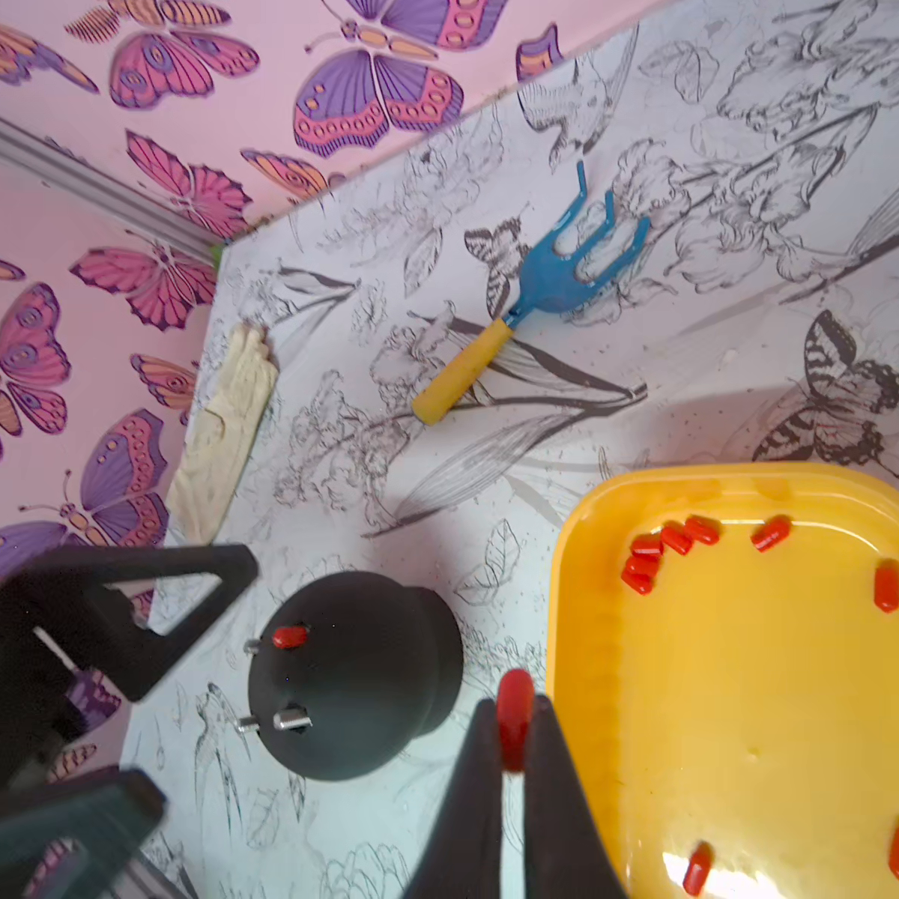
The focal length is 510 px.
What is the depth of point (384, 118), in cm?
53.6
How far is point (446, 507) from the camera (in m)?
0.399
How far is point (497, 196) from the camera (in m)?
0.438
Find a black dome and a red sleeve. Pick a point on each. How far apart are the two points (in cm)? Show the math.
Black dome: pixel (348, 678), depth: about 28.6 cm
Red sleeve: pixel (291, 637), depth: about 28.8 cm
Difference across the image: about 3.9 cm
Depth difference = 28.8 - 28.6 = 0.2 cm
Total distance = sqrt(difference across the image^2 + depth difference^2) = sqrt(3.9^2 + 0.2^2) = 3.9 cm
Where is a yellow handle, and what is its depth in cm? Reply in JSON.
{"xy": [464, 372], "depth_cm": 39.4}
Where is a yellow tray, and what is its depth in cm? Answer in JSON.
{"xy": [776, 702], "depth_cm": 24.9}
